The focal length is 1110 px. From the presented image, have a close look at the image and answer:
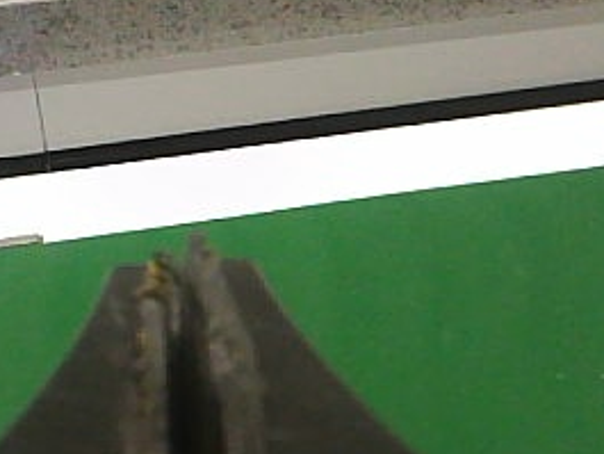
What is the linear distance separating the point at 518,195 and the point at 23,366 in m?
0.174

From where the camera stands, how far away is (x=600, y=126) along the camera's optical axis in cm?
55.6

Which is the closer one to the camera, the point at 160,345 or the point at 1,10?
the point at 160,345

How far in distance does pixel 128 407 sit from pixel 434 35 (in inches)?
20.33

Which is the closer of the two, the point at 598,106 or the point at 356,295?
the point at 356,295

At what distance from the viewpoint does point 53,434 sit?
83mm

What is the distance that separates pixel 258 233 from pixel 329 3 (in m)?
0.215

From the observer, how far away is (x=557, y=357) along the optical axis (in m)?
0.321

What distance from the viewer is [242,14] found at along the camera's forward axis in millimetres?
551

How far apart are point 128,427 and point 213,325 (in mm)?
19

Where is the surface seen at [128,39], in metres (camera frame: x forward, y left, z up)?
(0.543, 0.085, 0.092)

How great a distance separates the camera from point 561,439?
293 millimetres

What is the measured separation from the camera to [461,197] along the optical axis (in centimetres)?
39.1

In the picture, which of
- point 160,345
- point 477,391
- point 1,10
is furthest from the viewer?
point 1,10

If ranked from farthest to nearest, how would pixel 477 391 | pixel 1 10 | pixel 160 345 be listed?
pixel 1 10 → pixel 477 391 → pixel 160 345

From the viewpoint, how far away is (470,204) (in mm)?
386

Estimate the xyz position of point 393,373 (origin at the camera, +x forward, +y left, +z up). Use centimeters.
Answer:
(31.7, -2.4, -3.9)

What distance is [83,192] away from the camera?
1.741 ft

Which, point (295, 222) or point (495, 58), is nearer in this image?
point (295, 222)

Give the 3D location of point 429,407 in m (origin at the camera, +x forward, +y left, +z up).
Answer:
(0.305, -0.032, -0.046)

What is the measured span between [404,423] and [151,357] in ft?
0.693

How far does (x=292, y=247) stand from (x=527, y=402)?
0.313 ft

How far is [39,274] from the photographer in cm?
35.9
